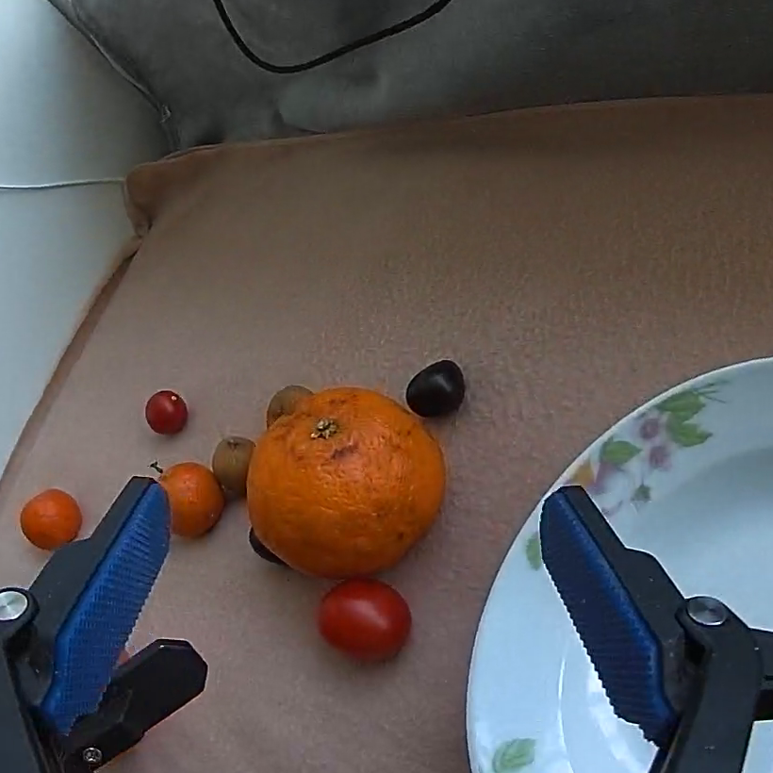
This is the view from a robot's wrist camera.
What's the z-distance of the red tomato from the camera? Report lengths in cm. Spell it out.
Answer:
twenty centimetres
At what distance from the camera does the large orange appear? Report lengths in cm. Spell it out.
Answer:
twenty centimetres
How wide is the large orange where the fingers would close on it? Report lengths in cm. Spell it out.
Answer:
eight centimetres
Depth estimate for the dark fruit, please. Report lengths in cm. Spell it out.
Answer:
twenty-four centimetres
